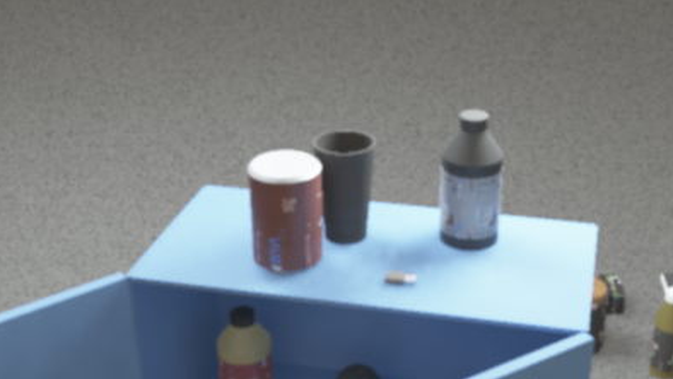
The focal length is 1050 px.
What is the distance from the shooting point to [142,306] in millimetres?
1123

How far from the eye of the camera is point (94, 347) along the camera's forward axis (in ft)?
3.580

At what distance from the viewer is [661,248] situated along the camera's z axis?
7.008 ft

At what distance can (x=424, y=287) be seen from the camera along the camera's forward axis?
1.055 meters

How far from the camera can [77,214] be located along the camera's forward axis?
232.6cm

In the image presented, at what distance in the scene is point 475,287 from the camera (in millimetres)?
1053

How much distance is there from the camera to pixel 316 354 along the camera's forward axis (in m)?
1.344
